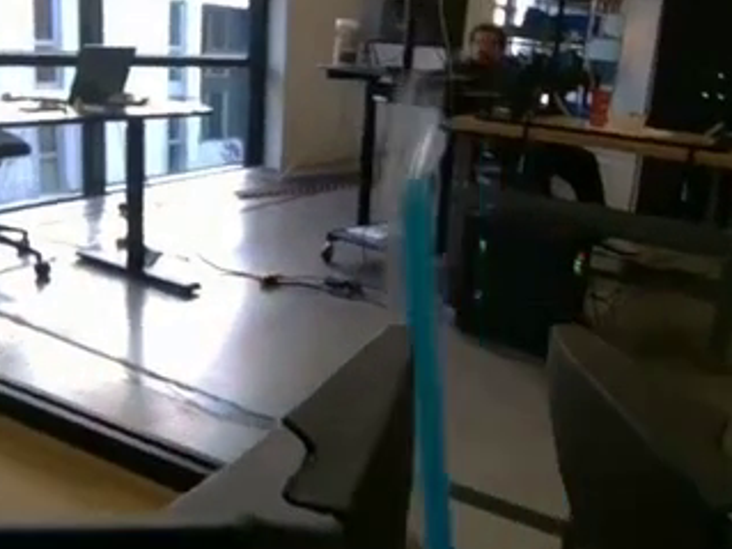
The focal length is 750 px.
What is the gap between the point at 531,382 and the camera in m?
2.652

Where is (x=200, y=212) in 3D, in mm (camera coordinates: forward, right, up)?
(4473, -964, 372)

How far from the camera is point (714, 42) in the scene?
4397 mm

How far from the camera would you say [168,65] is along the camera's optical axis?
181.18 inches

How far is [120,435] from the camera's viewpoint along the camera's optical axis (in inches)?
21.36

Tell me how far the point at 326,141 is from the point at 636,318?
278.3 centimetres

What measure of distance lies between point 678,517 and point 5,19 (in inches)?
168.83

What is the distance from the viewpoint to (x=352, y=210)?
472.5 centimetres

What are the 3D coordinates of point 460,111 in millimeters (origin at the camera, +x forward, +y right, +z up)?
(3213, 415, 714)

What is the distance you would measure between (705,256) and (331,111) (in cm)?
313.8

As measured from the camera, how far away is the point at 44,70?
3908 millimetres

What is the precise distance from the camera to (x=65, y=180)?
4.155m

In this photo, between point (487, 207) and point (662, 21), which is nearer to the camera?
point (487, 207)

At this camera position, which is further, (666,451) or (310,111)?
(310,111)

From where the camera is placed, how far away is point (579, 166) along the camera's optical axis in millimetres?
3196

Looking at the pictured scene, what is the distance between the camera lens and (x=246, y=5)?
497.5 cm

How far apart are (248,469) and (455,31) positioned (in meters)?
3.280

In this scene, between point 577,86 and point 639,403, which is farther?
point 577,86

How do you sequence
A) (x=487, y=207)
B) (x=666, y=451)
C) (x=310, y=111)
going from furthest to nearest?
(x=310, y=111) → (x=487, y=207) → (x=666, y=451)

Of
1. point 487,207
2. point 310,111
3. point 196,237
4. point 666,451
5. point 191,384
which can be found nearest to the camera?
point 666,451

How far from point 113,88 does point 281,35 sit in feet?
6.891

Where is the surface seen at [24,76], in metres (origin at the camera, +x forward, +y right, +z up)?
(3.827, -1.718, 1.000)

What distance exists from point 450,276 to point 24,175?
2.325 meters
